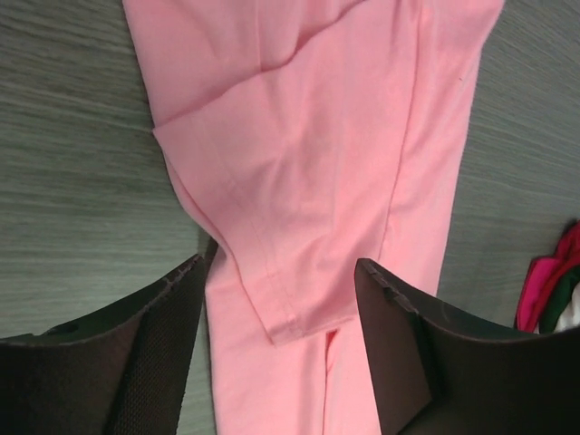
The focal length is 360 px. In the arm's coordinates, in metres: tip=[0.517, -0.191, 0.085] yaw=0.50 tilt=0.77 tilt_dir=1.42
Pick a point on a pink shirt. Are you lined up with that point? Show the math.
Pink shirt: pixel (311, 118)
Spot straight below the gripper: (226, 224)
Gap right in the image ≈ 0.054 m
Gap up in the image ≈ 0.058 m
Image right, in the arm's axes = (cos(yaw), sin(yaw)) = (cos(0.50), sin(0.50)) = (0.878, 0.479)
Image up, in the arm's axes = (-sin(yaw), cos(yaw)) = (-0.479, 0.878)
Move = gap right * image right + gap up * image up = 0.054 * (0.878, 0.479) + 0.058 * (-0.479, 0.878) = (0.020, 0.077) m
New position = tip + move = (0.517, -0.191) + (0.020, 0.077) = (0.537, -0.114) m
Length of the move = sqrt(0.020^2 + 0.077^2) = 0.080 m
Lined up (within 0.02 m)? 0.080 >= 0.02, so no
